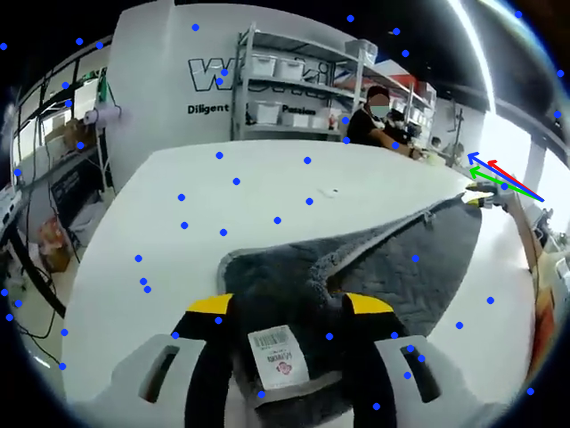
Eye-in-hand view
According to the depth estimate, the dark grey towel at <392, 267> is 21 cm from the camera.
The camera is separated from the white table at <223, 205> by 31 cm.
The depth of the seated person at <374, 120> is 142 cm.
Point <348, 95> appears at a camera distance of 201 cm.
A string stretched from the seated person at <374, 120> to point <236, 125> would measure 165 cm.
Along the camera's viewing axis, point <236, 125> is 217 cm out.
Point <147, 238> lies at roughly 21 cm from the camera.
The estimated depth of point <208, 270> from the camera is 19 cm.
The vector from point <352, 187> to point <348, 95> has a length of 224 cm.
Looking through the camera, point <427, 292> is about 17 cm away.
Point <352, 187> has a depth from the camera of 44 cm.
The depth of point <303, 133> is 266 cm.
